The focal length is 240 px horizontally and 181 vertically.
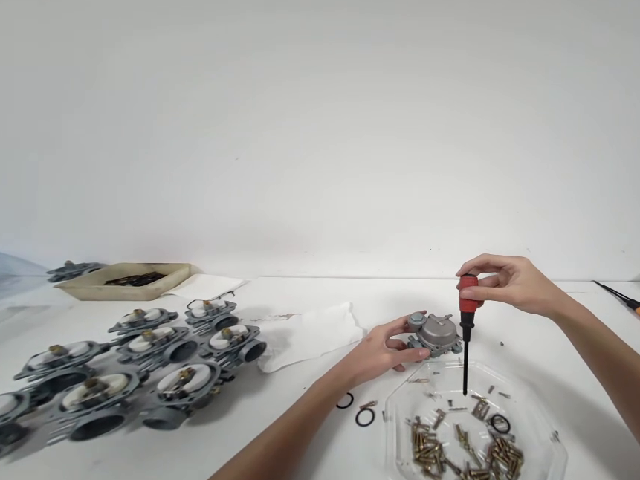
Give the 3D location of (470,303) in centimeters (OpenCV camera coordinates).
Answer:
(17.0, 10.2, 24.0)

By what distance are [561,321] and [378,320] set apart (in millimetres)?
321

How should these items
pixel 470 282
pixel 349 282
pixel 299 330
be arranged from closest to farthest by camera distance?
1. pixel 470 282
2. pixel 299 330
3. pixel 349 282

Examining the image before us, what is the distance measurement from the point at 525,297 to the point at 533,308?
0.019m

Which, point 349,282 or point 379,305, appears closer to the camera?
point 379,305

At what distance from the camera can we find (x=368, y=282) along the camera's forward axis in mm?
577

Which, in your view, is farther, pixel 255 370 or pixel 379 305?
pixel 379 305

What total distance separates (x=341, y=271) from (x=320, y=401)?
39.6cm

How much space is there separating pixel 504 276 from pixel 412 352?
18.4cm

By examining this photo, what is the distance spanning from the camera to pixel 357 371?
29.7 centimetres

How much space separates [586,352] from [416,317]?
0.209 meters

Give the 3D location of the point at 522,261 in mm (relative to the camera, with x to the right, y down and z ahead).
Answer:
(225, 35, 213)

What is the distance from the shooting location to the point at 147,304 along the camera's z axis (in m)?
0.689

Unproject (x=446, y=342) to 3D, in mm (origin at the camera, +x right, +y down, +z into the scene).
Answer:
(168, 194, 296)

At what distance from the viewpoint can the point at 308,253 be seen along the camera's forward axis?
84.4cm

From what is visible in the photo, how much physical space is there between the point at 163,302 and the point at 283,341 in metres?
0.339

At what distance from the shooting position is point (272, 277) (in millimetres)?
712

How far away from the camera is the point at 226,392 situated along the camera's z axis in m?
0.394

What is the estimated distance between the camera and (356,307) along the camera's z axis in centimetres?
50.8

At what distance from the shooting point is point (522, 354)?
0.984ft

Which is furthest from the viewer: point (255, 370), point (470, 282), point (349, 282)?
point (349, 282)

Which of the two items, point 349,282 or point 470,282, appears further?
point 349,282

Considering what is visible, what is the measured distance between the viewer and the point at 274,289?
2.137 feet
